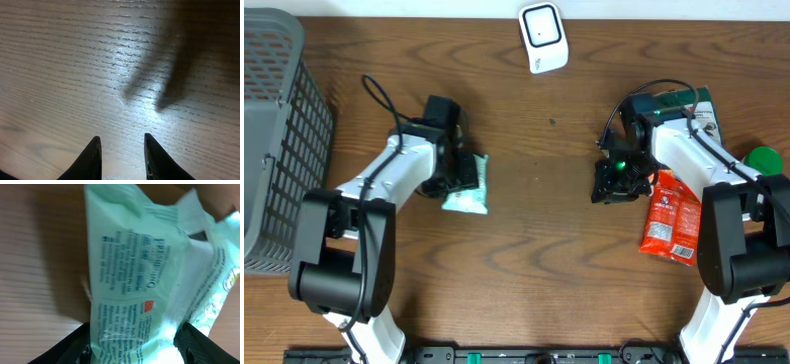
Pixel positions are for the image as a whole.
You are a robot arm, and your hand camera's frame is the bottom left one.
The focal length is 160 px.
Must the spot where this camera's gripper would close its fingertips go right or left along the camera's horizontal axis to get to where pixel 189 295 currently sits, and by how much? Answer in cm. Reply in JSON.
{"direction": "right", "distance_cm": 3.3}

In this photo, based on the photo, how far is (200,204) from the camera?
79mm

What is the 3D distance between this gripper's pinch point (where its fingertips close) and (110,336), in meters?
0.014

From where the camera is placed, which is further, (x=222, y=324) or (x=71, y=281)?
(x=222, y=324)

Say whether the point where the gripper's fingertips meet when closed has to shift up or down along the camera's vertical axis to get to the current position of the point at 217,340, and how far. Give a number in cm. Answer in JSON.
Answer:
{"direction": "down", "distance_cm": 1.9}

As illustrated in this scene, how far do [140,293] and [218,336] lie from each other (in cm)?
8.4

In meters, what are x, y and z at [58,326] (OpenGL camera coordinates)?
(-0.037, -0.032, -0.102)

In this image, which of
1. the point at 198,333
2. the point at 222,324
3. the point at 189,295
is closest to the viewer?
the point at 198,333

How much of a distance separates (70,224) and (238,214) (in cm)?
9.0

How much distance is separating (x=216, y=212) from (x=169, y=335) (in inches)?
3.03

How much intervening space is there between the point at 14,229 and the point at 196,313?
0.109 m

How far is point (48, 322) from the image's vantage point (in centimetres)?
10.0

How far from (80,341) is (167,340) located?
0.175ft

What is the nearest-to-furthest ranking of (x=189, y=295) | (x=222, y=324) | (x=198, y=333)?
(x=198, y=333)
(x=189, y=295)
(x=222, y=324)

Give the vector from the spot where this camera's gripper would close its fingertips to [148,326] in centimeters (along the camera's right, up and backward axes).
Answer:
(0.8, 0.3, 0.2)

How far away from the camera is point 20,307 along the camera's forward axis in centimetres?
9.5

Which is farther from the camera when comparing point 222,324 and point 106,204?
point 222,324

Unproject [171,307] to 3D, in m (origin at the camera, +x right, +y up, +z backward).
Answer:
(0.031, -0.020, -0.093)

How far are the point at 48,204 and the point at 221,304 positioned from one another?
11.5cm

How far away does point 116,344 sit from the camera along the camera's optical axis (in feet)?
0.311

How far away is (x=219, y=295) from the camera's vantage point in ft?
0.325

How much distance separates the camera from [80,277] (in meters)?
0.091

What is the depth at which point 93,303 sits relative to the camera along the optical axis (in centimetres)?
8.9

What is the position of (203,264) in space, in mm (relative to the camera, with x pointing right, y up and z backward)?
(48, 5, -89)

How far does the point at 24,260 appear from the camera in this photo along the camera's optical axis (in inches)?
3.37

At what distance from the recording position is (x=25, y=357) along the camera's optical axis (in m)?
0.108
